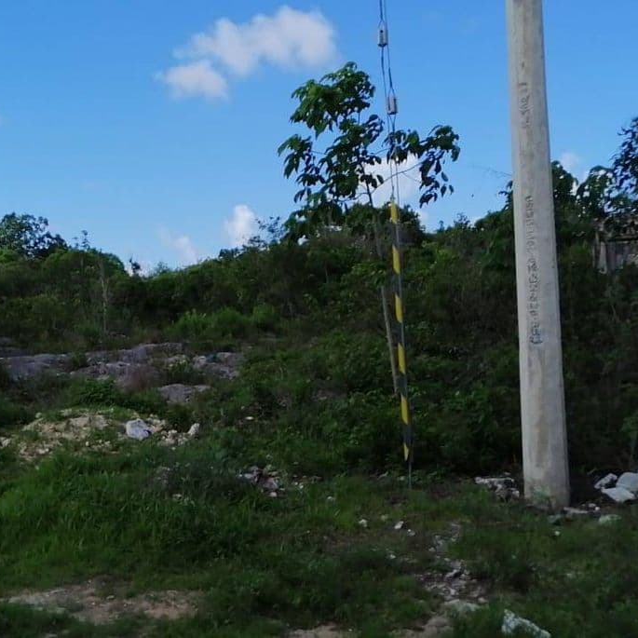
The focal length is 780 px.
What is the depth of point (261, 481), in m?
6.602
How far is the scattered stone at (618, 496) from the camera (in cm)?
589.1
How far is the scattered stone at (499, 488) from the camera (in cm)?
627.1
